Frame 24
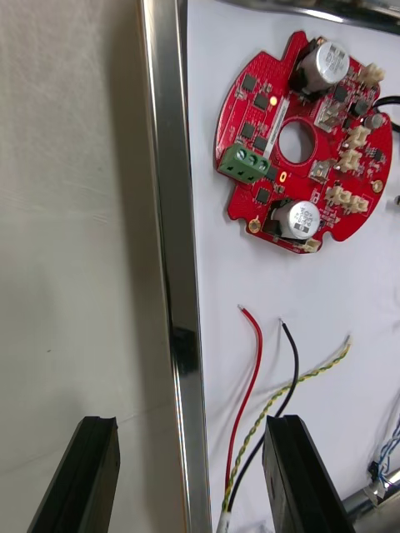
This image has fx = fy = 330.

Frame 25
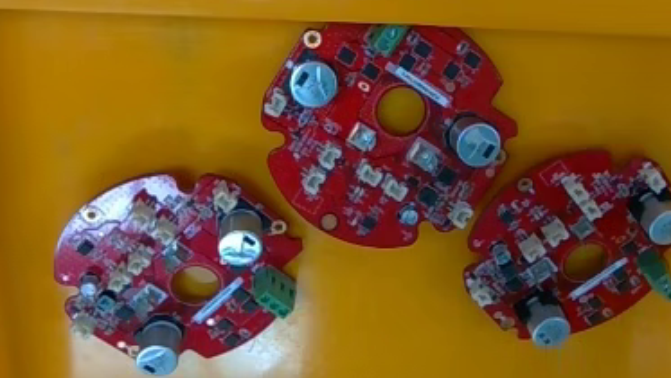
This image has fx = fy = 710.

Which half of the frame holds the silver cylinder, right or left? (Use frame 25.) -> Left
